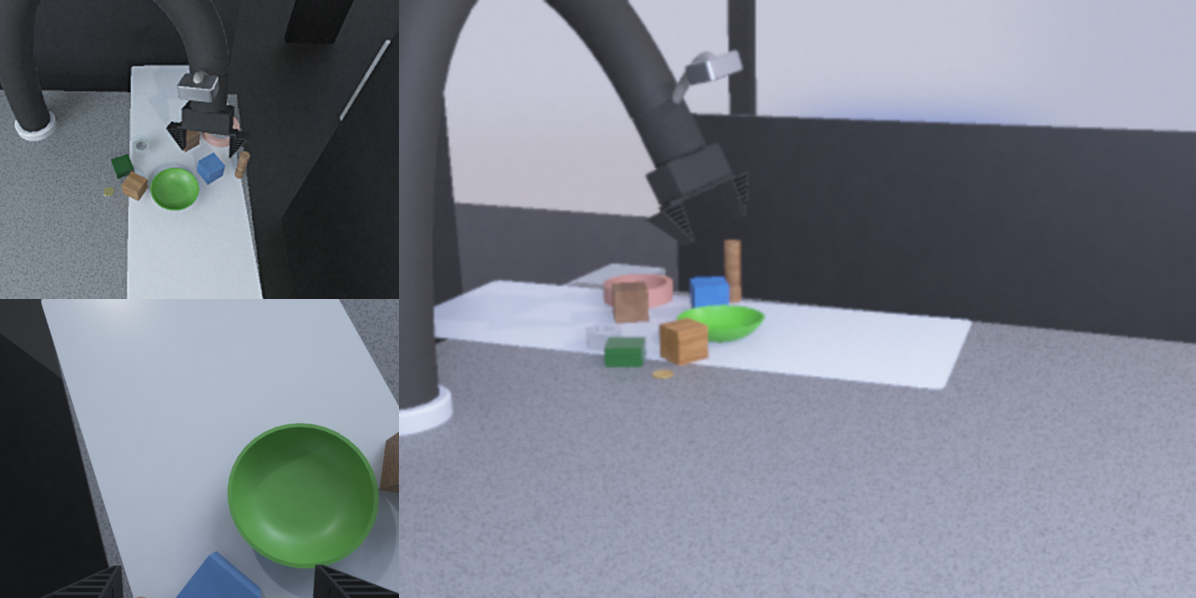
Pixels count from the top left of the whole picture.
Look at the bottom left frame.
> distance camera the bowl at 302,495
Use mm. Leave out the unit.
283
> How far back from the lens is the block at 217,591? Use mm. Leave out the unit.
241
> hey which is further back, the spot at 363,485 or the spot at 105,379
spot at 105,379
